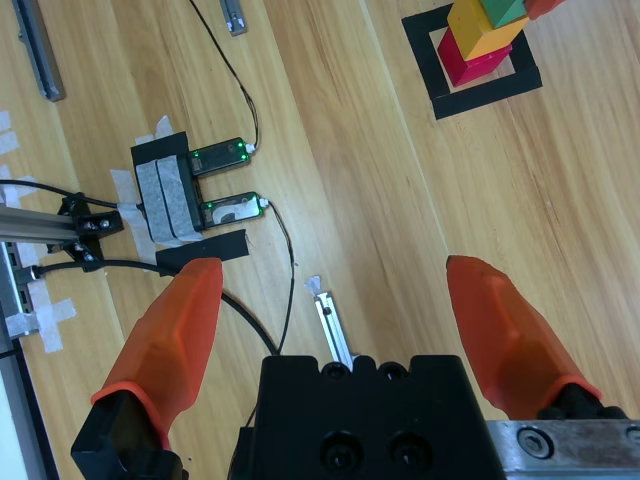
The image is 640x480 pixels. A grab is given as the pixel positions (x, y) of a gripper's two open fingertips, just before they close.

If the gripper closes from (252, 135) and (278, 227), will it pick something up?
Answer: No

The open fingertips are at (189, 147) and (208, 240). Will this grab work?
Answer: Yes

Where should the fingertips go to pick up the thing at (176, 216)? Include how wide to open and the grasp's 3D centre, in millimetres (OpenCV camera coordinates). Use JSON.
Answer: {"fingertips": [[192, 144], [215, 236]], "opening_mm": 90, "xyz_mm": [-108, -55, 367]}

